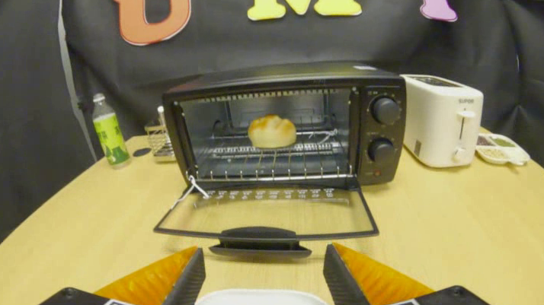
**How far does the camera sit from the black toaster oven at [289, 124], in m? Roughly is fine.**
approx. 0.38 metres

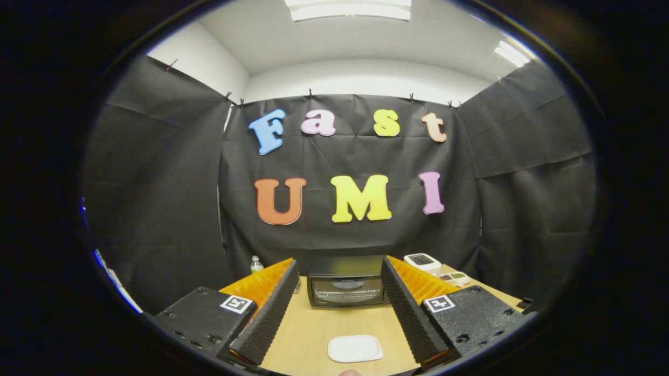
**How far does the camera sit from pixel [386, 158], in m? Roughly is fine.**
approx. 1.07 metres

